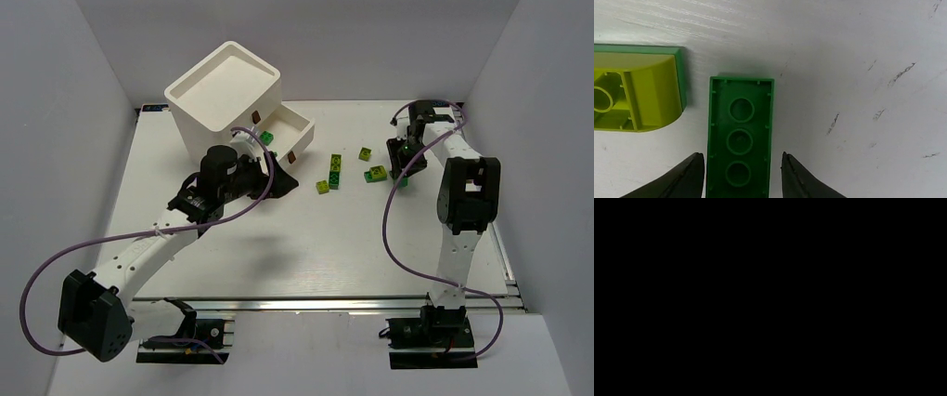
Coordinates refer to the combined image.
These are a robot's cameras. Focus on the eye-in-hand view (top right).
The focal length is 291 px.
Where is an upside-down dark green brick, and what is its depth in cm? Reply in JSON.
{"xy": [738, 140], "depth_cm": 14.4}
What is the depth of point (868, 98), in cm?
15.4
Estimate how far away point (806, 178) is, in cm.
10.7
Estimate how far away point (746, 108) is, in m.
0.144
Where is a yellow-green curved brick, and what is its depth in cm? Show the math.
Location: (618, 89)
Edges: (613, 130), (615, 44)
Span in the image = √((615 − 613)² + (130 − 44)²) = 86 px
Real span ≈ 4.2 cm
Depth = focal length × real span ÷ span in the image = 291 × 4.2 ÷ 86 = 14.2 cm
